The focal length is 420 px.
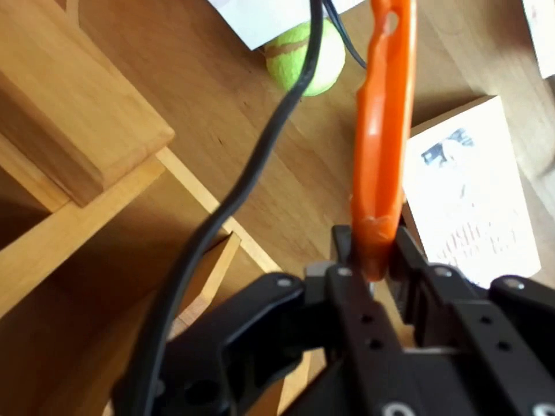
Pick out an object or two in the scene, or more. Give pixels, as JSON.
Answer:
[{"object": "black cable", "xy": [245, 185]}]

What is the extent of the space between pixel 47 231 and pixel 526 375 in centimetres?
17.0

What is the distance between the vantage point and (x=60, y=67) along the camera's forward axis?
205 millimetres

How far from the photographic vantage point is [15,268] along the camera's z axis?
0.508 feet

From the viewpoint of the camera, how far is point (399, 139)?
13.4cm

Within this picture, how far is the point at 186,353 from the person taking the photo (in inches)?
3.63

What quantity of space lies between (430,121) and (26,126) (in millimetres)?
300

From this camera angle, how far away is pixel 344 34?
0.339 meters

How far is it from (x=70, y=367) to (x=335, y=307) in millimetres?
269

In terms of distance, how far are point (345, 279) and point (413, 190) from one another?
10.01 inches

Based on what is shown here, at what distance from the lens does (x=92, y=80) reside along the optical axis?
22.0cm

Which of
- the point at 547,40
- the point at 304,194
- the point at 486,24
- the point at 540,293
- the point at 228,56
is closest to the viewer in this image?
the point at 540,293

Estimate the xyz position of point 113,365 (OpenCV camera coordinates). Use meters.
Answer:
(-0.090, 0.086, 0.235)

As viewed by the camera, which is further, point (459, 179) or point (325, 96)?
point (325, 96)

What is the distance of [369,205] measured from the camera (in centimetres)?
14.4

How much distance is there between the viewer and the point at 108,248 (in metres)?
0.299

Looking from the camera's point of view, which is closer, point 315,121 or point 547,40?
point 547,40

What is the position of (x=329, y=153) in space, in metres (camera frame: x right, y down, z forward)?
(0.050, -0.053, 0.412)
